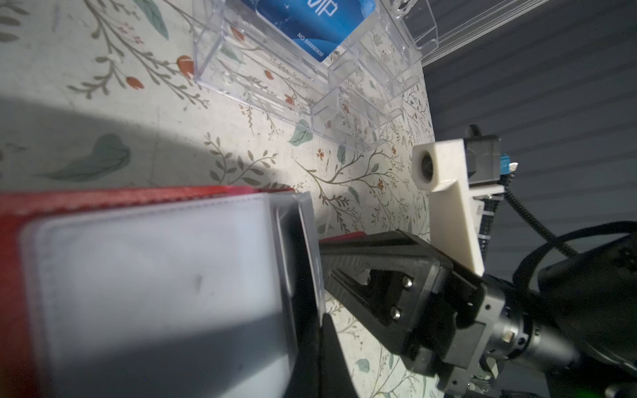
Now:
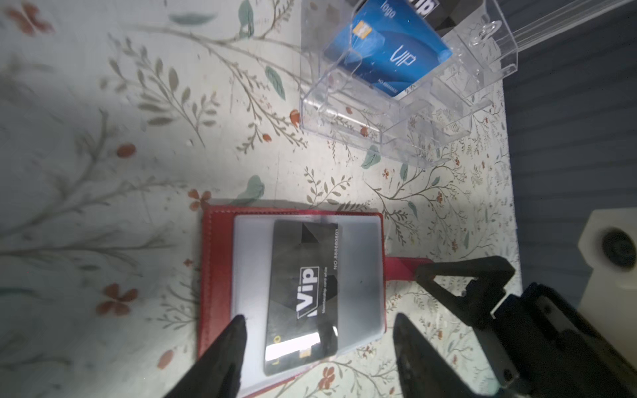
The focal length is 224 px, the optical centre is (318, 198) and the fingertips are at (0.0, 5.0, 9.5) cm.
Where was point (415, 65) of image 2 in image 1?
[337, 17]
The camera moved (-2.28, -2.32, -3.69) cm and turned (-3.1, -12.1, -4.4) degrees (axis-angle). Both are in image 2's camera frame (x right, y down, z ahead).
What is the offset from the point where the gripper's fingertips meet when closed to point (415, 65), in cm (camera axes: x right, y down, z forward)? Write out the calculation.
Match in image 1: (337, 17)
Lens distortion: small
With the camera's turn undone = (337, 17) rotated by (3.1, 12.1, 4.4) degrees = (404, -10)
Shift in y = -10 - 65 = -75 px
Pixels from centre = -10 - 198 = -208 px
Depth = (focal length * move down - pixels from centre * move ahead) / shift = (224 * (-2.32) - (-208) * (-3.69)) / (-75) = (-519.68 - 767.52) / (-75) = -1287.2 / (-75) = 17.2 cm
Right of the camera ~ 7.4 cm
Down from the camera ~ -9.6 cm
Offset = (right, down, depth) - fingertips = (7.4, -9.6, 17.2) - (0.0, 5.0, 9.5) = (7.4, -14.6, 7.7) cm
Is that point where the fingertips would close? no
